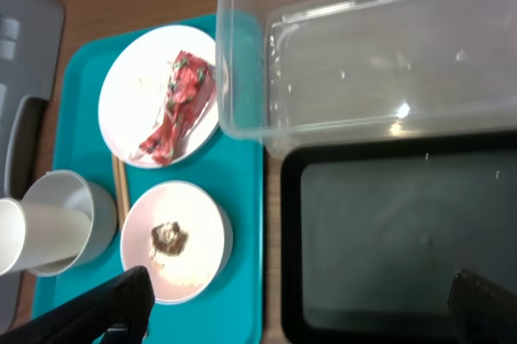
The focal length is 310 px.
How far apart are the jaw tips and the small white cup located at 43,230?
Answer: 0.349m
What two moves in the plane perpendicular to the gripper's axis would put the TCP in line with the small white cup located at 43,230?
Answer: 0.267m left, 0.119m down
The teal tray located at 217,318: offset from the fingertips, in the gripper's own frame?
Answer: 0.089m left, 0.214m down, 0.166m forward
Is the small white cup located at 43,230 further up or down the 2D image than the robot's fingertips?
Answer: up
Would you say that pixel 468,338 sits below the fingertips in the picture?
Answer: yes
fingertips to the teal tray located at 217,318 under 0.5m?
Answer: yes
